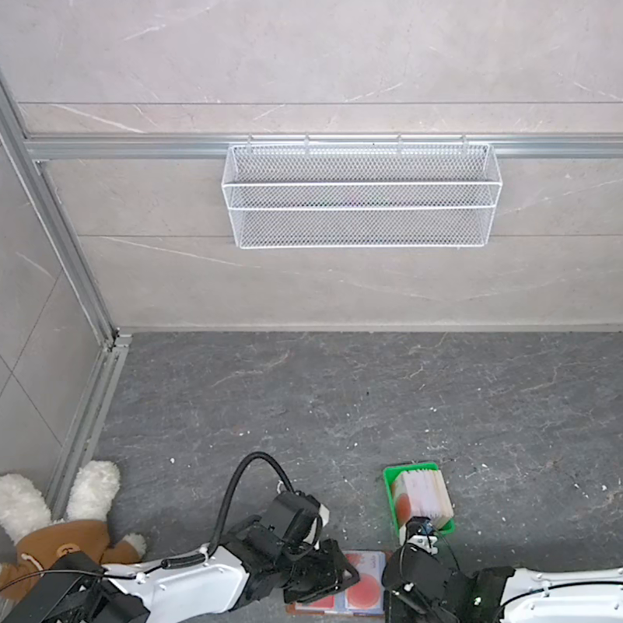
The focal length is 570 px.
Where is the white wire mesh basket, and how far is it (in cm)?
(269, 206), 95.6 cm
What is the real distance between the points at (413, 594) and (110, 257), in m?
0.864
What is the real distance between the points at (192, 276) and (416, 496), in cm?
63.2
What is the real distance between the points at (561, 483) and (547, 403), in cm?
18.0
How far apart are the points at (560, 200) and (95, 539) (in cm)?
97.8
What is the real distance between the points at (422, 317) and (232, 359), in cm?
42.0
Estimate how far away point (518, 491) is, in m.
0.990
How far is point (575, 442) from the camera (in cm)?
105.3
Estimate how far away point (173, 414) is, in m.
1.092
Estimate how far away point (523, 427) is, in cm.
107.7
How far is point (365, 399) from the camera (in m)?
1.114
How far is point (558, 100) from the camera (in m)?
0.890
